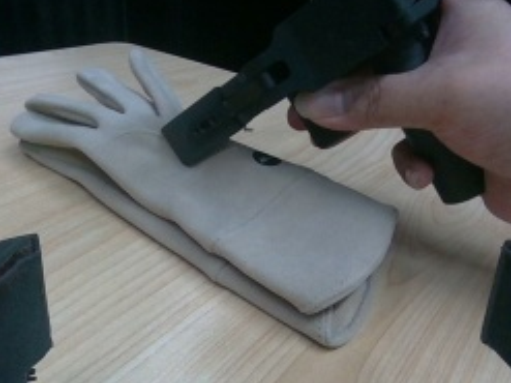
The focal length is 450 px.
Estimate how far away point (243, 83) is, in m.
0.184
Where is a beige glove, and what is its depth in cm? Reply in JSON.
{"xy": [282, 232], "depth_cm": 19.9}
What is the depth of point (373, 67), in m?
0.179
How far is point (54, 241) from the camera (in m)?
0.220
